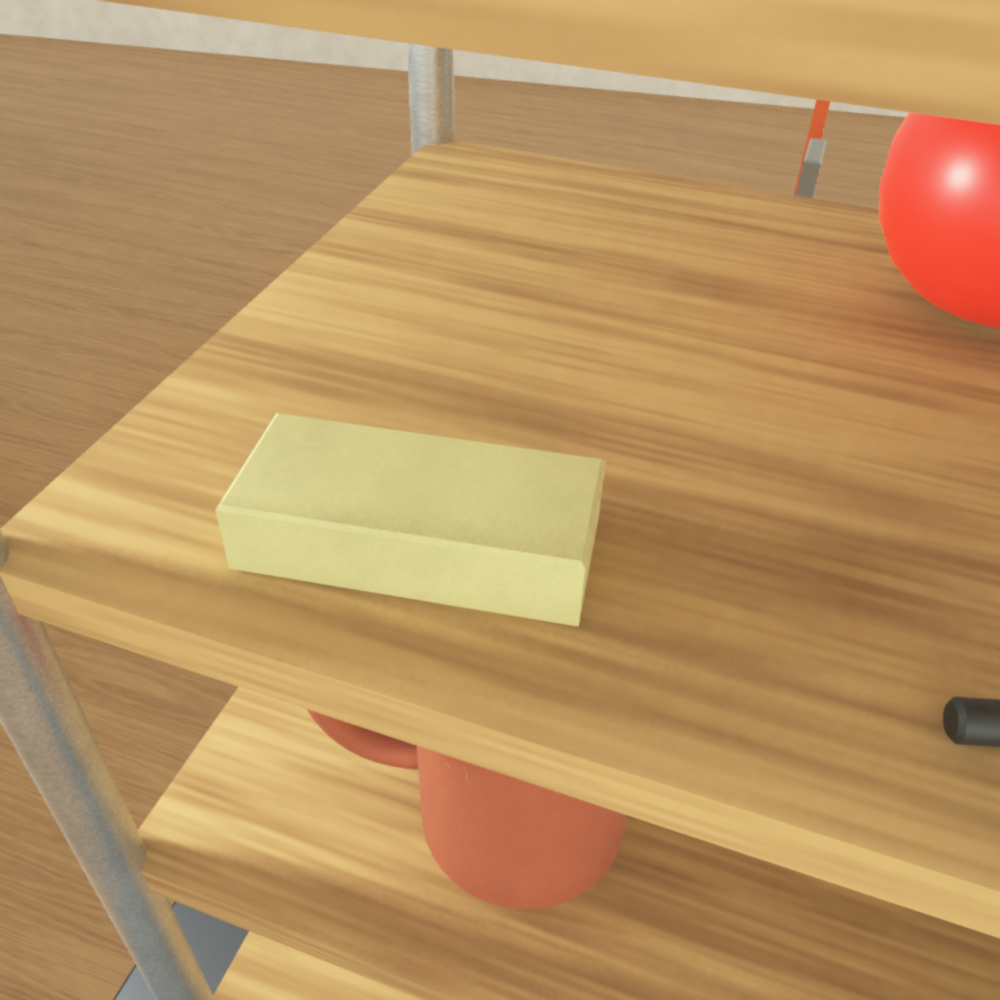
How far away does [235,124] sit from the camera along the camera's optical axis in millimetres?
3289

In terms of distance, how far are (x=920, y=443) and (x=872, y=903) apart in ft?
0.47

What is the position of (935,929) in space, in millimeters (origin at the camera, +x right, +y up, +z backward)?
(129, -128, -284)

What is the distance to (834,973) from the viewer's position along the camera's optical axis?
274 millimetres

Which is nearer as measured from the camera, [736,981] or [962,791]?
[962,791]

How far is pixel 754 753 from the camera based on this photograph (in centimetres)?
17.4

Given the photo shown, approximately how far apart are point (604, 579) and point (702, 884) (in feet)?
0.45

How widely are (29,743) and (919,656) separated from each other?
0.21m

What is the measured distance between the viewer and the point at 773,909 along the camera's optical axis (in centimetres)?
28.7

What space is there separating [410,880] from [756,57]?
0.26 m

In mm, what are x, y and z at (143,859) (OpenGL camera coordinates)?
(-109, -110, -293)

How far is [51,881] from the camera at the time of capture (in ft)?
4.21

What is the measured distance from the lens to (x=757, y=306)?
0.29 meters

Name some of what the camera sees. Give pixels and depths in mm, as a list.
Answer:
- block (416, 517): 192 mm

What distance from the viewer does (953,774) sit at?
172 mm

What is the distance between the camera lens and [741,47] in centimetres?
9.0

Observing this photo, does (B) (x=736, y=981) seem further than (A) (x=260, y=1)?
Yes

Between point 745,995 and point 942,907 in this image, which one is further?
point 745,995
